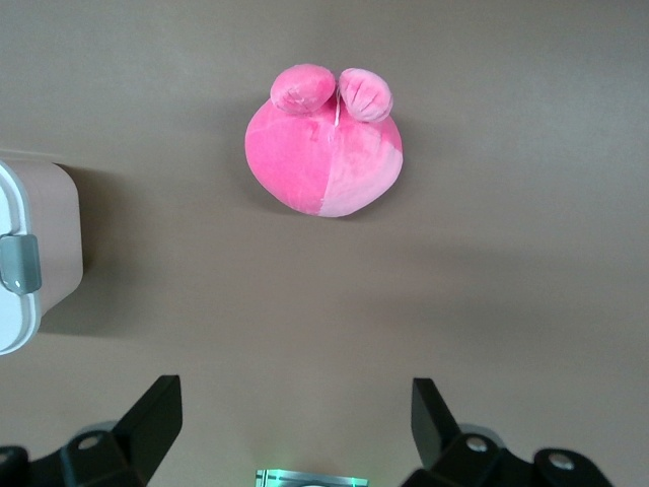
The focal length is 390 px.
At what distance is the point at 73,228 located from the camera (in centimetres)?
52.3

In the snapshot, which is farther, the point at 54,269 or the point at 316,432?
the point at 316,432

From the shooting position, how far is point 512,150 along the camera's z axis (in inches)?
21.04

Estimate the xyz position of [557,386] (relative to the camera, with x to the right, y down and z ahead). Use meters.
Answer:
(0.370, 0.226, 0.624)

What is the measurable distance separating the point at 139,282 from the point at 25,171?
0.684 ft

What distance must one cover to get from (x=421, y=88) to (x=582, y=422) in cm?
59.5

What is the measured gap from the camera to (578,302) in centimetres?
58.9

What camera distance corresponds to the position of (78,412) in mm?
636

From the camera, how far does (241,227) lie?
56.1 cm

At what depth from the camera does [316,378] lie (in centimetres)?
62.0

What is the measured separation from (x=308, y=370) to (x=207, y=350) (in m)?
0.16

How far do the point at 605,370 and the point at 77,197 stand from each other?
83.4cm

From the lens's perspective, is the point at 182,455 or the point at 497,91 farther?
the point at 182,455

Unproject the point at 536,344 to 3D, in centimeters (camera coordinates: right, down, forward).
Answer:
(32.7, 15.5, 60.7)

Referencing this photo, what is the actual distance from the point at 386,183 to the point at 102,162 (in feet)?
1.28

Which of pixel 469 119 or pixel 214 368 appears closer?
pixel 469 119

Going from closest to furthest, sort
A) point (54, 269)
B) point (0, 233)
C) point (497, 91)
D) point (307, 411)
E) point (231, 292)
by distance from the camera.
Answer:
point (0, 233) < point (54, 269) < point (497, 91) < point (231, 292) < point (307, 411)

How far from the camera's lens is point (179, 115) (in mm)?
522

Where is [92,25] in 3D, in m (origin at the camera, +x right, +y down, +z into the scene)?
(-0.298, -0.279, 0.495)

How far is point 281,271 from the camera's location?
0.58m

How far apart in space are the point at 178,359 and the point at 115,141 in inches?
13.21

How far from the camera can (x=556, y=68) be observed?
50.8 cm

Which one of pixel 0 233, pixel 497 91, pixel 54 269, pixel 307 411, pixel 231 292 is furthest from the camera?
pixel 307 411
